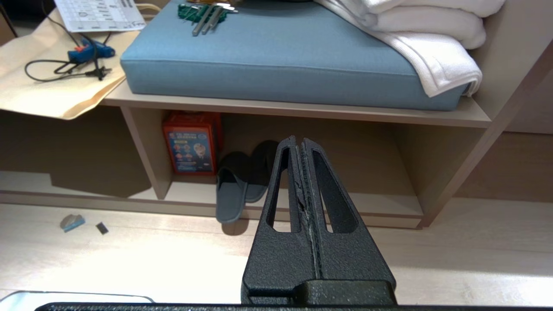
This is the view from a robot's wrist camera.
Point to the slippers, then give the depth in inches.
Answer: <235, 190>, 33.7 inches
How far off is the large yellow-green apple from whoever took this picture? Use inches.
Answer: Not found.
